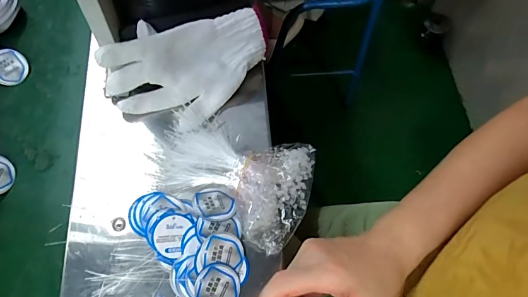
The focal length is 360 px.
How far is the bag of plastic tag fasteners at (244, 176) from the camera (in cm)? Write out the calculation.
Opposite edges: (154, 158), (310, 191)
True size ≈ 18.6 cm
Size in pixels = √((310 - 154)² + (191 - 158)²) = 159 px
Depth = focal length × true size / size in pixels = 360 × 18.6 / 159 = 42.1 cm
